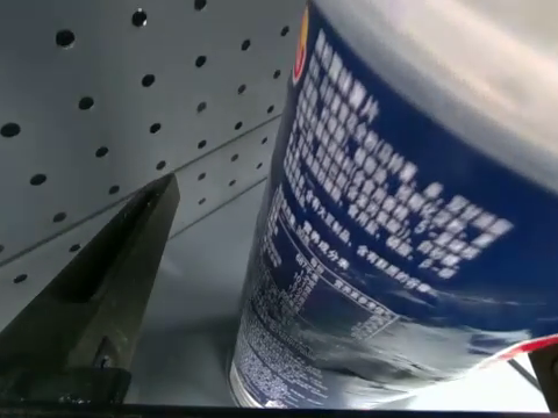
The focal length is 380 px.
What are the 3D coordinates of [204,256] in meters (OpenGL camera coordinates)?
(-0.044, -0.028, -0.226)

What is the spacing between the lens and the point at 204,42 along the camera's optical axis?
14.9 centimetres

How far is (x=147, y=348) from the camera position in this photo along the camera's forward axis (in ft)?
0.63

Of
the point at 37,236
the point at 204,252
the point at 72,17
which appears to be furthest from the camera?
the point at 204,252

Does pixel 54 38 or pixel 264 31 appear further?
pixel 264 31

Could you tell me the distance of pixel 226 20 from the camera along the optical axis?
14.9 centimetres

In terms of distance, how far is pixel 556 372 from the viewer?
84mm

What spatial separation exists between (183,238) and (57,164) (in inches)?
3.95

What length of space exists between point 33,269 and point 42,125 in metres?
0.07

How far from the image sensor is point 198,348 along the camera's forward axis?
19.5cm

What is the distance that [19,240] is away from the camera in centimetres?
14.9

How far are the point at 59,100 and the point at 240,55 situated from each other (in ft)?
0.25

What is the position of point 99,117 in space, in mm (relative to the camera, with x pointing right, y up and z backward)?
(-64, 32, -138)

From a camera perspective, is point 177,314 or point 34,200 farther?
point 177,314

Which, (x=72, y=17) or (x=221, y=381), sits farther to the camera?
(x=221, y=381)

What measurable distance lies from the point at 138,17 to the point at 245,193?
14.9cm

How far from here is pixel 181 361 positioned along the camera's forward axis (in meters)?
0.19

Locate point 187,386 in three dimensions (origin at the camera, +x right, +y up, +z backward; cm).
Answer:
(-4.4, -8.6, -18.5)

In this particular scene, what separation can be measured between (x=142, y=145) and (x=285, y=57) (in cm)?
8.4

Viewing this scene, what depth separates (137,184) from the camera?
0.18 metres

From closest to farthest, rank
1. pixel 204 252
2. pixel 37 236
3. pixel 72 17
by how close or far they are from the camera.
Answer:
pixel 72 17, pixel 37 236, pixel 204 252

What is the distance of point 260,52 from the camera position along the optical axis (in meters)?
0.18
